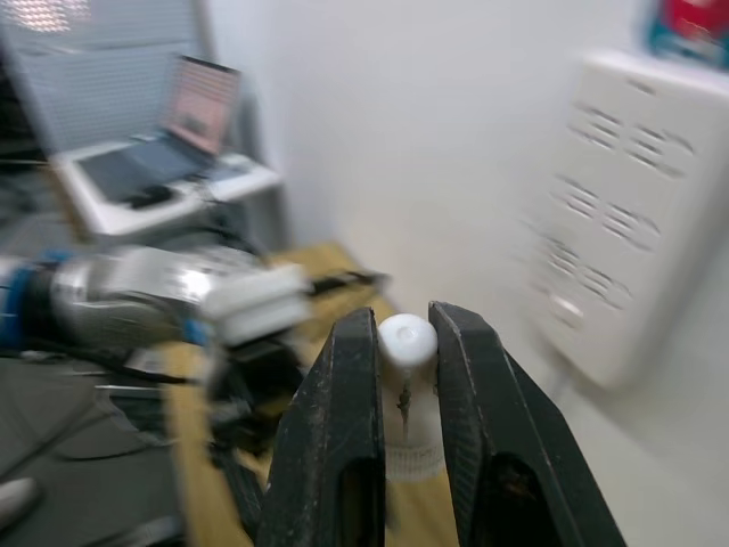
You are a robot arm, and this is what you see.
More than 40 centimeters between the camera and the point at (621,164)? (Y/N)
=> N.
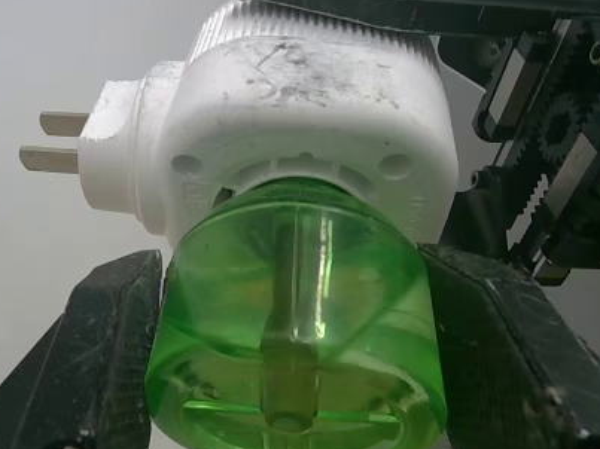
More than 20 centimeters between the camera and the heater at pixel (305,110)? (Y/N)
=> N.
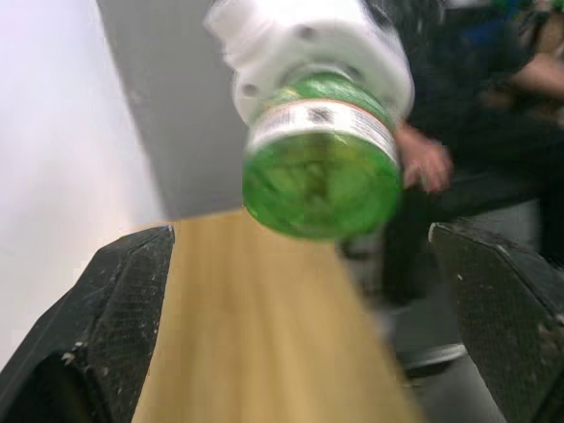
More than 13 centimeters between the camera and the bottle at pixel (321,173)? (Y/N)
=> N.
